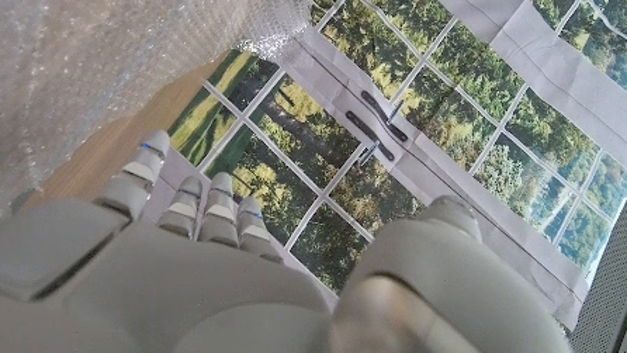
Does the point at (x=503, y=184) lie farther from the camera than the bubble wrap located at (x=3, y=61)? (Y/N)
Y

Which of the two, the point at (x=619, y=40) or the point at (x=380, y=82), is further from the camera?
point at (x=619, y=40)

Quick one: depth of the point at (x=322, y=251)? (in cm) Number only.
58.0

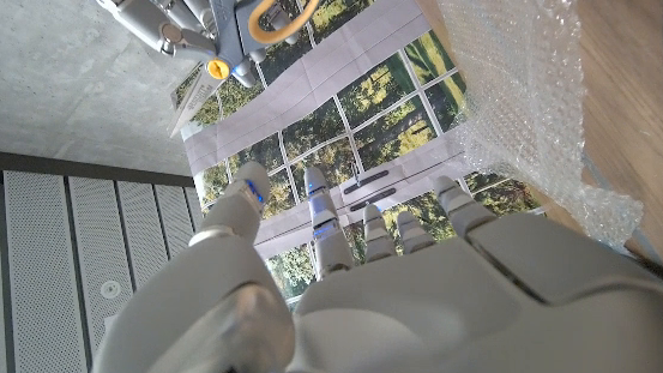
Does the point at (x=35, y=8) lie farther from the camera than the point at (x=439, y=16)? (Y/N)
Y

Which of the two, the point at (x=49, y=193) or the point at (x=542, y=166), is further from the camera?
point at (x=49, y=193)

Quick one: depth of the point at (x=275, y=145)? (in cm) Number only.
79.6

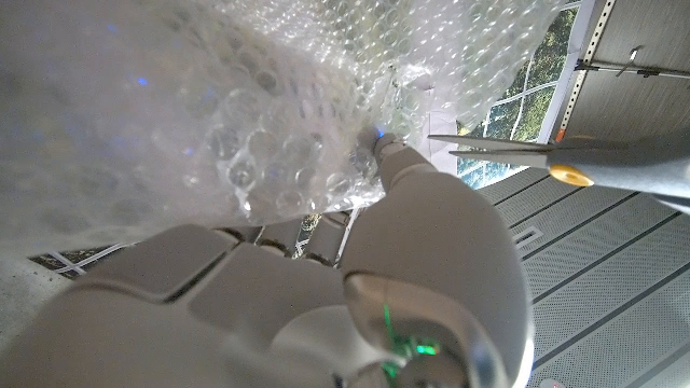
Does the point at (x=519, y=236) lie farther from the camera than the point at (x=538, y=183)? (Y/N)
N

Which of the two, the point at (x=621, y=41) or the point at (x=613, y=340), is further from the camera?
point at (x=621, y=41)

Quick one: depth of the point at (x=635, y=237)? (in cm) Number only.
130.9

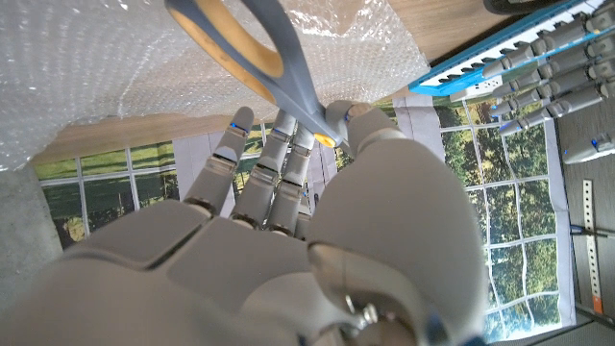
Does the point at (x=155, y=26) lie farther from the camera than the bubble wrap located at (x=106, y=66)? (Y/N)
N

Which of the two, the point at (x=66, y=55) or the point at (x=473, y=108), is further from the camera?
point at (x=473, y=108)

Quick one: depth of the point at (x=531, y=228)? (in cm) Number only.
75.0

